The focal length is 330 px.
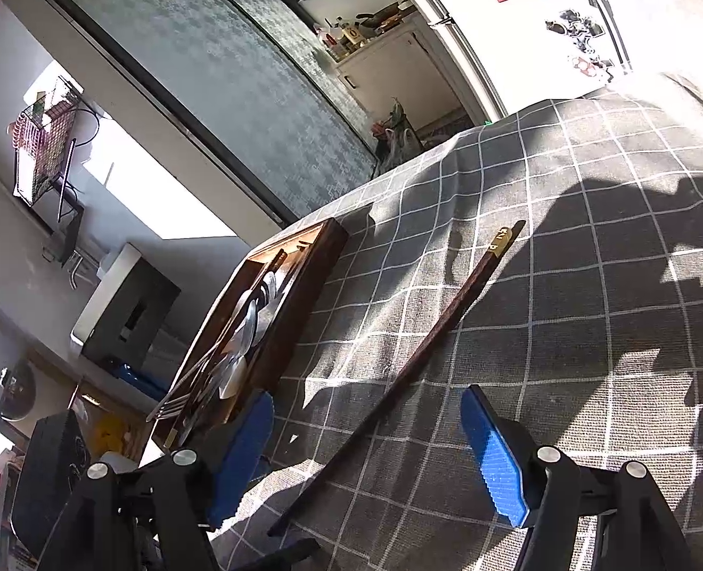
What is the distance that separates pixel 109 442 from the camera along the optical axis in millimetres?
940

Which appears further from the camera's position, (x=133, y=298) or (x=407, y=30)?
(x=407, y=30)

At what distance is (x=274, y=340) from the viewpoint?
0.258 metres

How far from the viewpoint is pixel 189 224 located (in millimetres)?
786

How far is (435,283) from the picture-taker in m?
0.204

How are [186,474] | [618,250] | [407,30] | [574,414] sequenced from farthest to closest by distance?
[407,30] > [618,250] > [574,414] > [186,474]

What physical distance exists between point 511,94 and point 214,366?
0.796 metres

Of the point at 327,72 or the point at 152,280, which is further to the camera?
the point at 327,72

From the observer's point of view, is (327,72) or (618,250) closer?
(618,250)

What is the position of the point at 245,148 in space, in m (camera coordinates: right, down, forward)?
(-0.346, -0.445, 0.959)

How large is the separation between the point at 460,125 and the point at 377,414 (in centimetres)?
198.0

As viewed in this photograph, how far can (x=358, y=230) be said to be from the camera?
333mm

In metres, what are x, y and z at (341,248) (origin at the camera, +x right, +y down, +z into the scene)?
(-0.010, -0.037, 0.330)

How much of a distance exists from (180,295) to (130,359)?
30.7 cm

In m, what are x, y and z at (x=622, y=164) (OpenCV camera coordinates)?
(0.184, -0.087, 0.155)

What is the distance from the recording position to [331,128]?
1487 mm

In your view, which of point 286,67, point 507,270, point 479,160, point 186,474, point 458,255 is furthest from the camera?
point 286,67

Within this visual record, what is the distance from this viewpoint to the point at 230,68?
1009mm

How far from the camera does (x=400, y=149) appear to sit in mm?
1609

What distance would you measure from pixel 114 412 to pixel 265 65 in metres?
1.597

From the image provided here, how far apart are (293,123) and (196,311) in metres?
0.844

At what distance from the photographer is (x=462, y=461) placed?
124 millimetres

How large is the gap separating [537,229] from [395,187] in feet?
0.638
